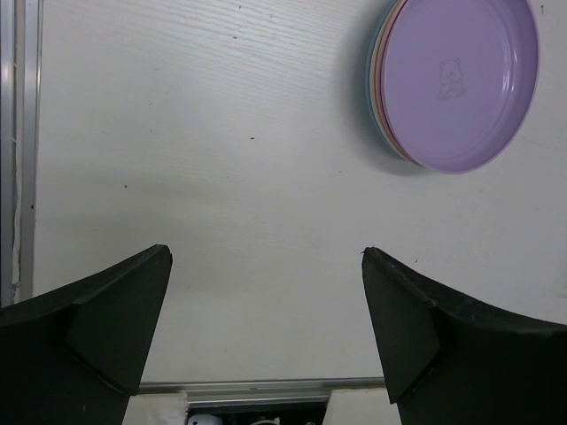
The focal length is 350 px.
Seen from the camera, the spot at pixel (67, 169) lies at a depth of 0.327m.
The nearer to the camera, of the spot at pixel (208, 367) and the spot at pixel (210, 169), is the spot at pixel (210, 169).
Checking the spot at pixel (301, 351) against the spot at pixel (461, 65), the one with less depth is the spot at pixel (461, 65).
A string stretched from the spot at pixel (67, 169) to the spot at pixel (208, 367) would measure 0.284m.
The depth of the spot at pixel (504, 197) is 0.480m.
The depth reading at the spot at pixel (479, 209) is 0.474m.
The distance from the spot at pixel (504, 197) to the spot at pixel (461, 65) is 0.206m.
